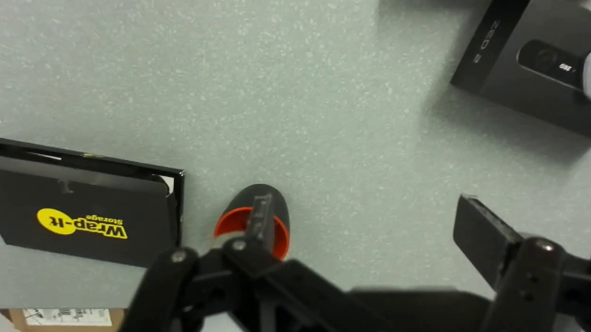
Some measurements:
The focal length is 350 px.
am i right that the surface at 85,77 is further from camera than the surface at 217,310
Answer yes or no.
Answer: yes
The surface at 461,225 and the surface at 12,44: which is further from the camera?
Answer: the surface at 12,44
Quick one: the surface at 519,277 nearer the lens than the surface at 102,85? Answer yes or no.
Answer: yes
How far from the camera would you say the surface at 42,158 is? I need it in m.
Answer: about 0.438m
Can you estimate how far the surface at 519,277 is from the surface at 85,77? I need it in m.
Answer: about 0.487m
